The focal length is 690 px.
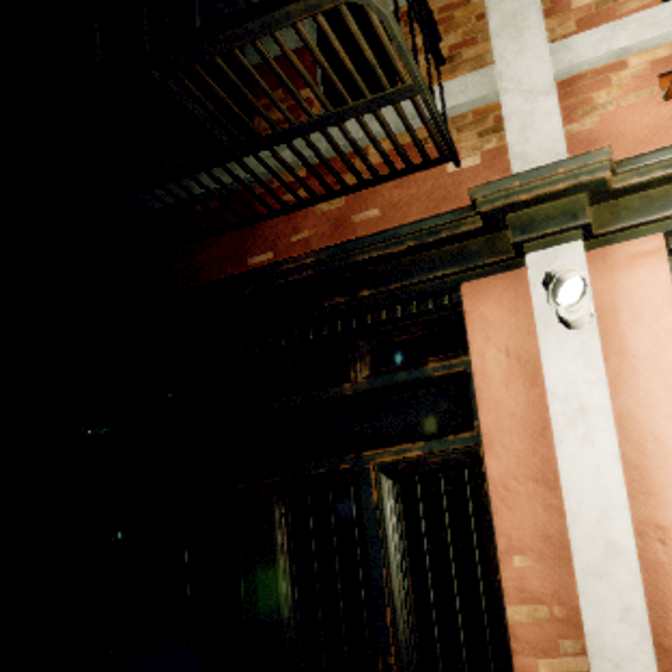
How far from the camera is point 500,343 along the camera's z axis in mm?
3686

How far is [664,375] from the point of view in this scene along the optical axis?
328 cm

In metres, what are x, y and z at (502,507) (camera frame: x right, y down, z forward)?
(0.88, 0.90, 3.41)

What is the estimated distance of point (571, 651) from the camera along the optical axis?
306cm

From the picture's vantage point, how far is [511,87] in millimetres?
3929

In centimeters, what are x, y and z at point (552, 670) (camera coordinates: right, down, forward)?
(107, 164, 307)

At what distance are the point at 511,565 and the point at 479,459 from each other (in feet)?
2.08

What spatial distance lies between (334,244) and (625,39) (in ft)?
6.05

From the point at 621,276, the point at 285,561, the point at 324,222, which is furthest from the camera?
the point at 324,222

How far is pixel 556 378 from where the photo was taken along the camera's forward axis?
11.0 feet

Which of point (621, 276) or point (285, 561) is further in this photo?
point (285, 561)

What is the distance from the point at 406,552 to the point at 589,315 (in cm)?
165

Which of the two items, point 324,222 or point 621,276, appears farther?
point 324,222

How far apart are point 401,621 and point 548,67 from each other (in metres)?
3.08

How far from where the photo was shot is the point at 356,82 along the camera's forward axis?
138 inches

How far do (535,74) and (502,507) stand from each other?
2.30m

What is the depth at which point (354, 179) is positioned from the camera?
438cm

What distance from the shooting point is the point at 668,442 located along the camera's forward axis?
125 inches

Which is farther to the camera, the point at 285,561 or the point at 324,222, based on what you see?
the point at 324,222

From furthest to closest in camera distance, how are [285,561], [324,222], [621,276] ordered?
[324,222], [285,561], [621,276]

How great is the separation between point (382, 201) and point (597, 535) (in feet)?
7.50

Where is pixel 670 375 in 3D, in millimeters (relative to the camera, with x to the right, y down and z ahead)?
(1656, 207, 3268)

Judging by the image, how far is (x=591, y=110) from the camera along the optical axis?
3.86m
